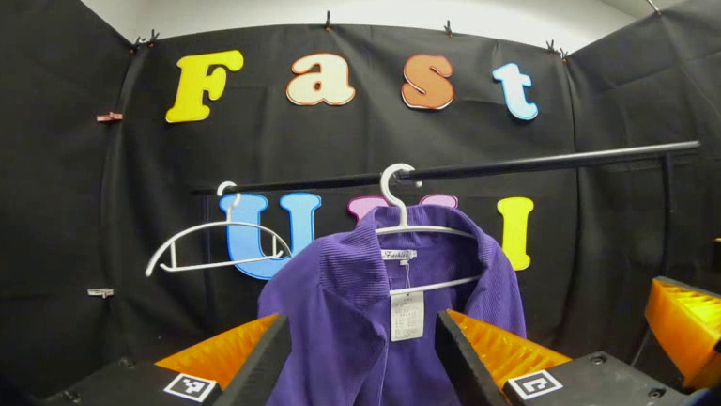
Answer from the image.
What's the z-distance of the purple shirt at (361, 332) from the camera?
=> Roughly 34.8 centimetres from the viewpoint.
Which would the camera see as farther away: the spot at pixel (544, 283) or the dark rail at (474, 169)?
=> The spot at pixel (544, 283) is the more distant one.
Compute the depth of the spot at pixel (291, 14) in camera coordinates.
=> It's 99.6 centimetres away.
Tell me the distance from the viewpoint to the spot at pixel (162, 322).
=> I'd say 85.0 centimetres.
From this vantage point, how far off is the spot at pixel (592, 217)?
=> Approximately 86.8 centimetres.
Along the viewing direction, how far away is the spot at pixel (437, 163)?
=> It's roughly 90.6 centimetres from the lens.
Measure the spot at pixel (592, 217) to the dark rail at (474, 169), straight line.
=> Looks like 89.2 centimetres.
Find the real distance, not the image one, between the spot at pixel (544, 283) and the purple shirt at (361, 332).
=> ~88.1 centimetres
